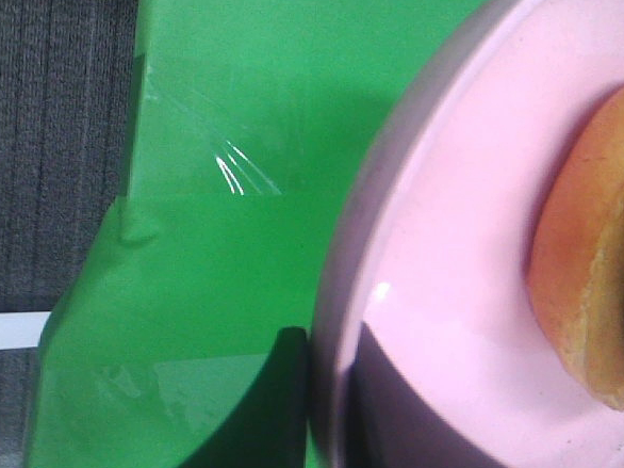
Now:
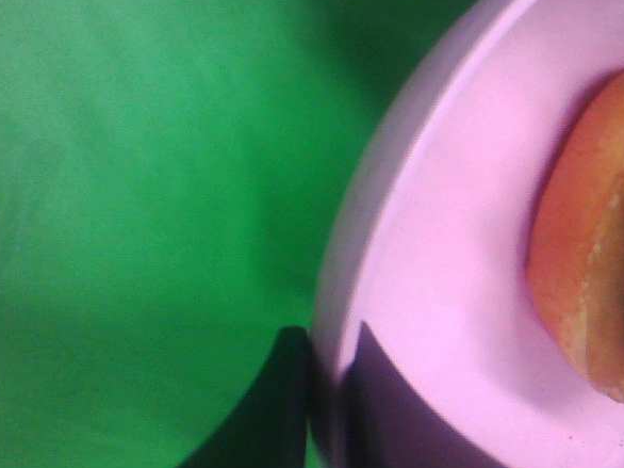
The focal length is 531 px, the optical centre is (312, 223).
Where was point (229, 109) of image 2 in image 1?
[400, 40]
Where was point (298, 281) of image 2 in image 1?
hidden
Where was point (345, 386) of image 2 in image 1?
on the gripper
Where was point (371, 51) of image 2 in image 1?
out of view
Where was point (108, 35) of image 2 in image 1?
[325, 26]
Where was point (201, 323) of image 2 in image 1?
hidden
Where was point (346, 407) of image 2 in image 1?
on the gripper
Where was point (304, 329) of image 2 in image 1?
on the gripper
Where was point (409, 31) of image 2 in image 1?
out of view
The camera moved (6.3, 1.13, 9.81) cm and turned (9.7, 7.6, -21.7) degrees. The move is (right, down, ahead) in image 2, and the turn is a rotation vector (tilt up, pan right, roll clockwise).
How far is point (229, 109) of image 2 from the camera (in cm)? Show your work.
Match in image 1: (400, 40)
Lens distortion: small
Corrected for the turn = (400, 40) rotated by (-9.7, -7.6, 21.7) degrees = (370, 166)
Parallax in x = 370 - 229 = 141 px
Pixels from centre = 370 - 312 = 58 px
Depth = (focal length · move right - pixels from centre · move ahead) / parallax = (531 · 6.3 - 58 · 9.81) / 141 = (3345.3 - 568.98) / 141 = 2776.32 / 141 = 19.7 cm
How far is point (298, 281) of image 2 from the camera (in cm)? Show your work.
Match in image 1: hidden, so can't triangulate
Estimated depth ≈ 23.8 cm
